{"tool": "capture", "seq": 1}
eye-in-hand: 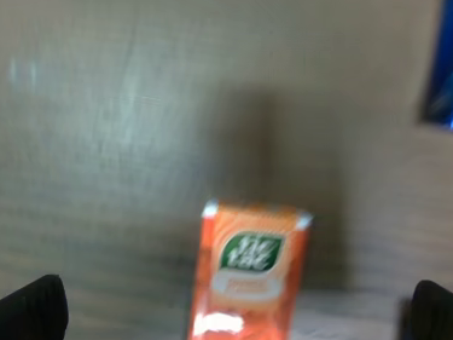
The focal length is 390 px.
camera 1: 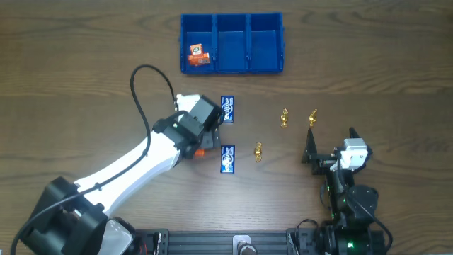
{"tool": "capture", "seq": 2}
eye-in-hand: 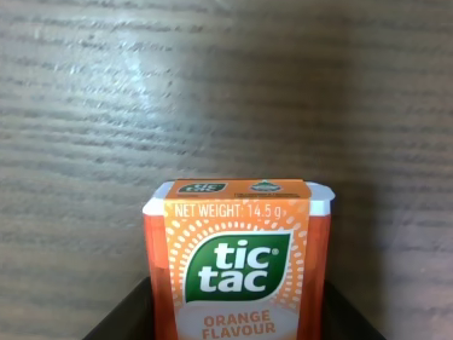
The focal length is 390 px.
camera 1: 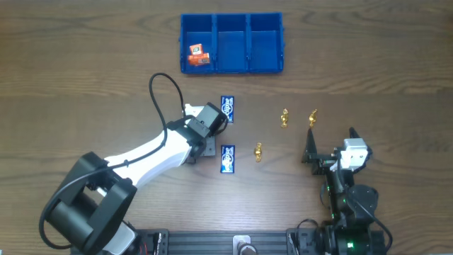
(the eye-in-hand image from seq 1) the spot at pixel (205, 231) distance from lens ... 13.8 cm
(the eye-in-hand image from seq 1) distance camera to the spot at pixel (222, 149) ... 14.8 cm
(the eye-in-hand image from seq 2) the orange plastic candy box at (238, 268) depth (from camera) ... 7.4 cm
